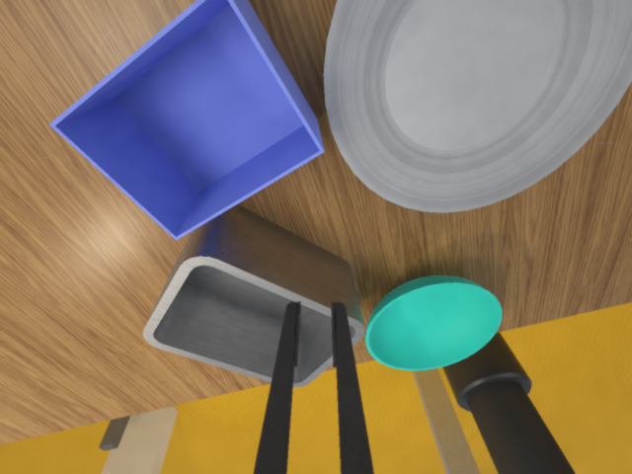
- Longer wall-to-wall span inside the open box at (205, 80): 9.4cm
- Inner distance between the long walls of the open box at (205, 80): 7.2cm
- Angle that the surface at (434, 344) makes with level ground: 47°
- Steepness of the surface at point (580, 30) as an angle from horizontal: 25°
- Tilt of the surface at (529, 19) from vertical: 90°
